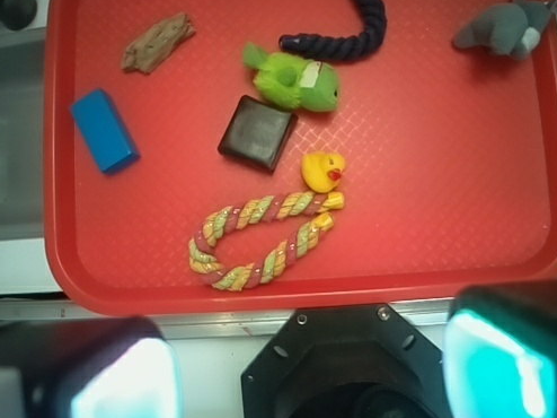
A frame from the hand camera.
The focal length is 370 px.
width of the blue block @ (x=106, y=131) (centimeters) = 3.3
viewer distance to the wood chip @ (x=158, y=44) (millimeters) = 285
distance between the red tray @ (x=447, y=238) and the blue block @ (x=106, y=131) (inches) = 10.9
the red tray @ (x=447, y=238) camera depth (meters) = 0.291
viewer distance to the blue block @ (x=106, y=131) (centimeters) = 27.9
